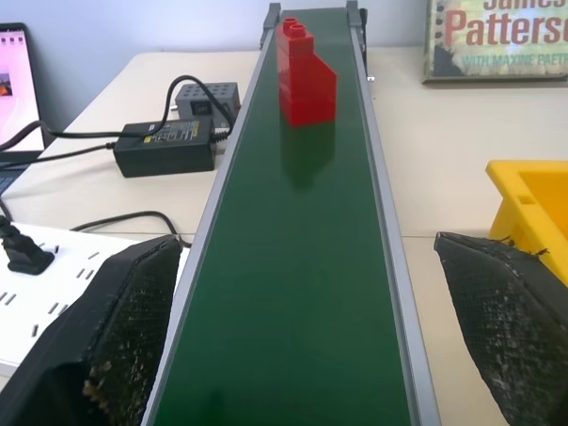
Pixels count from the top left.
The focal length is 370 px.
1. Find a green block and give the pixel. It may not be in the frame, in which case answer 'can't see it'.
can't see it
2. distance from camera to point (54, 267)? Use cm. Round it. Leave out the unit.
24
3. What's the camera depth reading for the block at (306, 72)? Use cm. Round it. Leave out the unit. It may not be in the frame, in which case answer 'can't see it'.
24
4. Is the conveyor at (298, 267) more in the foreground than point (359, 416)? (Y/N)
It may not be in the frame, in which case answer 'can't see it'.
N.
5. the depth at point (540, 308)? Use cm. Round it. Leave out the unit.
6
